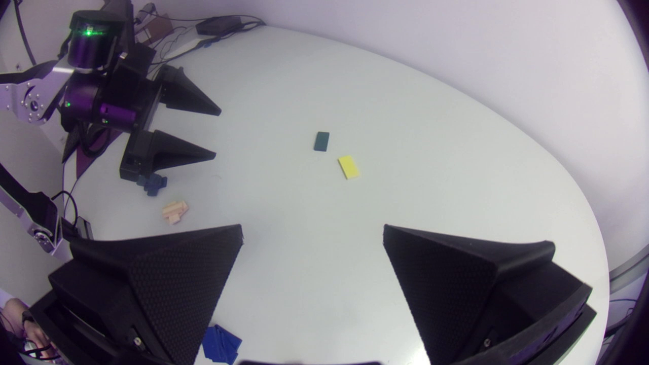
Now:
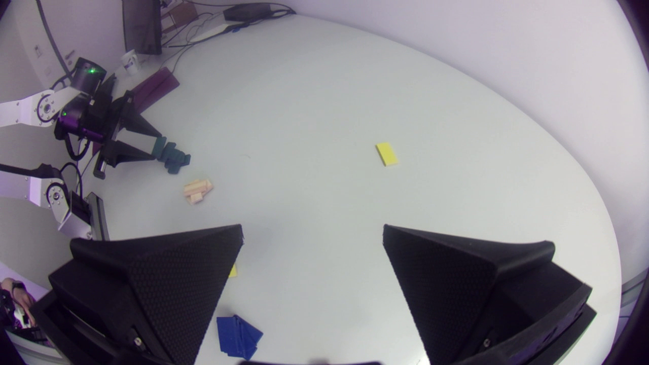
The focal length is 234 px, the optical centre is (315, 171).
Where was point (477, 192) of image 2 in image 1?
[441, 198]
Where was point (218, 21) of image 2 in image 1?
[191, 35]
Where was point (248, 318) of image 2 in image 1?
[228, 326]
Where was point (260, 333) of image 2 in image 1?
[240, 340]
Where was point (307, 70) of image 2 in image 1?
[274, 86]
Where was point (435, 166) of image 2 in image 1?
[397, 176]
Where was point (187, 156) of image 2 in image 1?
[164, 178]
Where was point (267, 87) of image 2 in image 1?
[236, 106]
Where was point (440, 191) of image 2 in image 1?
[403, 201]
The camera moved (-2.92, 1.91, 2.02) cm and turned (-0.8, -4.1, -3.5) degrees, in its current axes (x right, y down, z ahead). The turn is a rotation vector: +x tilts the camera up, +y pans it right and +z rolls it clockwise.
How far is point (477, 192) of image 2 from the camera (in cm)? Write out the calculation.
Same point in image 1: (441, 198)
Lens distortion: too large to triangulate
Depth ≈ 29.5 cm
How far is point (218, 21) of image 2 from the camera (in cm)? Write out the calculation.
Same point in image 1: (191, 35)
Lens distortion: too large to triangulate
Depth ≈ 91.8 cm
